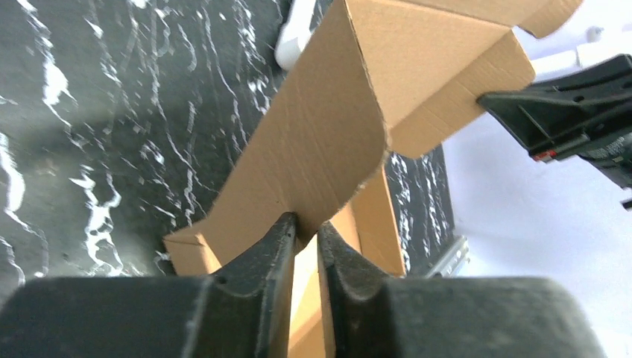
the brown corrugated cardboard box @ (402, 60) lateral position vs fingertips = right by 7 centimeters
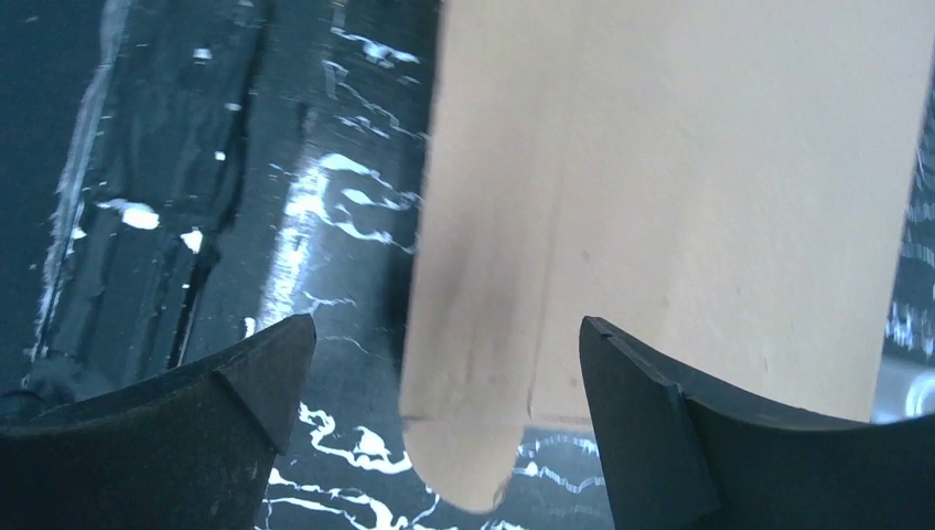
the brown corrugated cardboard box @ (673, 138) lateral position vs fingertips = right by 10 centimeters
